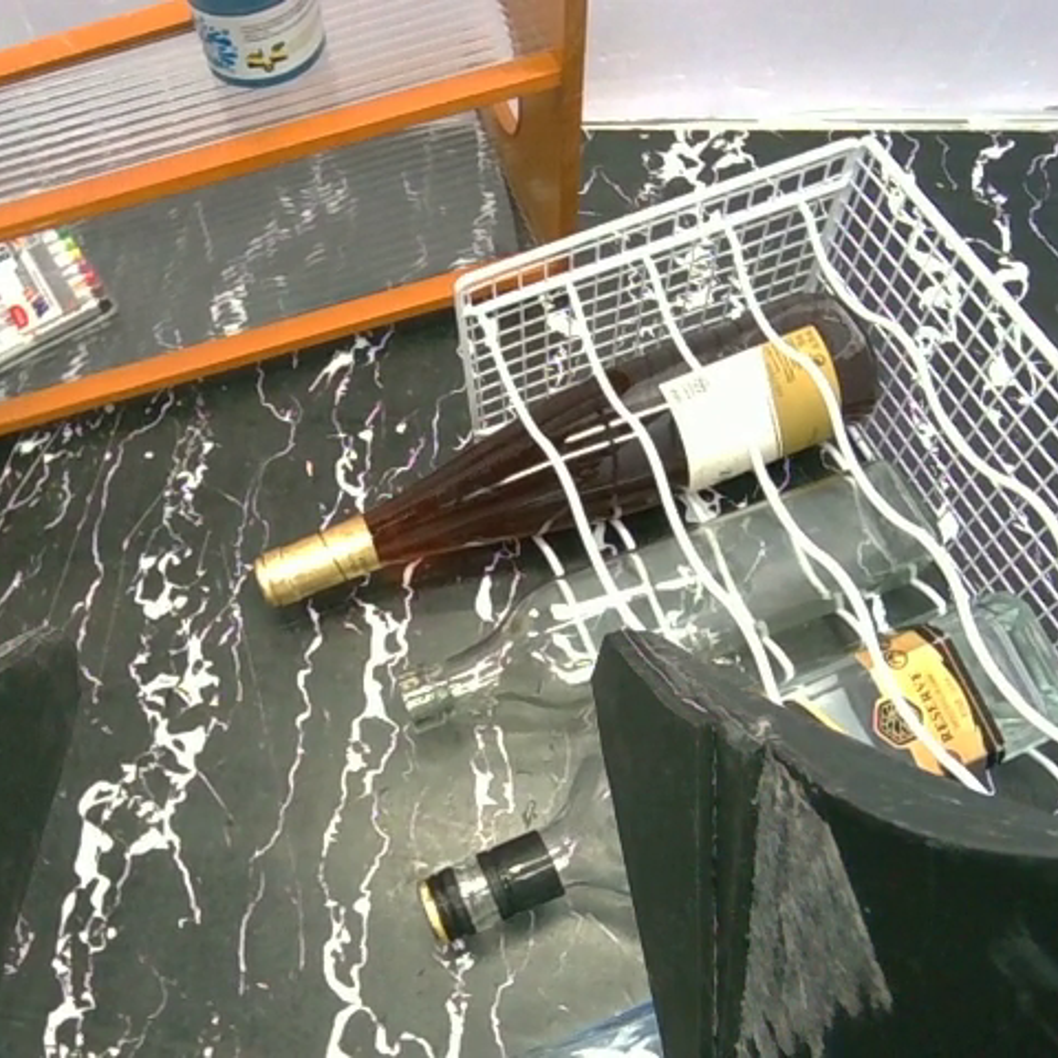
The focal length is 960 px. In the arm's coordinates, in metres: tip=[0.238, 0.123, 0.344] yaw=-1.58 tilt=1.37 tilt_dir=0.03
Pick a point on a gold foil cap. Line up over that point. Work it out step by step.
Gold foil cap: pixel (329, 556)
Spot straight below the gripper: (470, 899)
Gap right in the picture ≈ -0.064 m
Gap up in the picture ≈ 0.167 m
Picture right, in the arm's axes = (cos(yaw), sin(yaw)) = (cos(-1.58), sin(-1.58)) = (-0.009, -1.000)
Picture up, in the arm's axes = (-sin(yaw), cos(yaw)) = (1.000, -0.009)
Move = gap right * picture right + gap up * picture up = -0.064 * (-0.009, -1.000) + 0.167 * (1.000, -0.009) = (0.168, 0.062) m
New position = tip + move = (0.238, 0.123) + (0.168, 0.062) = (0.406, 0.185) m
Distance to move = sqrt(0.168^2 + 0.062^2) = 0.179 m
Already lined up (within 0.02 m)? 0.179 >= 0.02, so no
